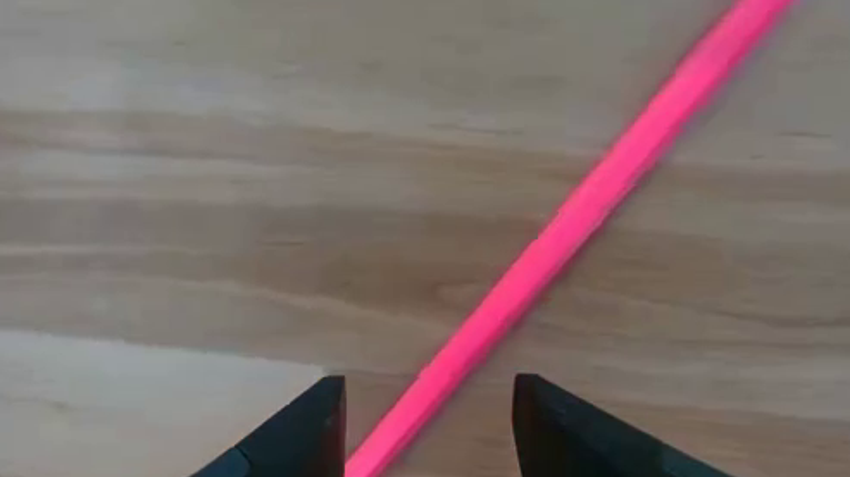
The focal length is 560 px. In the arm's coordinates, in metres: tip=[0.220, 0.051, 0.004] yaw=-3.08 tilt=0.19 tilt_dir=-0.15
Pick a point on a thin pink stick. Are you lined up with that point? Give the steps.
Thin pink stick: pixel (723, 49)
Spot straight below the gripper: (444, 368)
Gap right in the image: about 0.046 m
Gap up in the image: about 0.064 m
Image right, in the arm's axes = (cos(yaw), sin(yaw)) = (cos(-3.08), sin(-3.08)) = (-0.998, -0.062)
Image up, in the arm's axes = (-sin(yaw), cos(yaw)) = (0.062, -0.998)
Move = gap right * image right + gap up * image up = 0.046 * (-0.998, -0.062) + 0.064 * (0.062, -0.998) = (-0.042, -0.067) m
New position = tip + move = (0.220, 0.051) + (-0.042, -0.067) = (0.178, -0.016) m
Length of the move = sqrt((-0.042)^2 + (-0.067)^2) = 0.079 m
Lined up (within 0.02 m)? 0.079 >= 0.02, so no
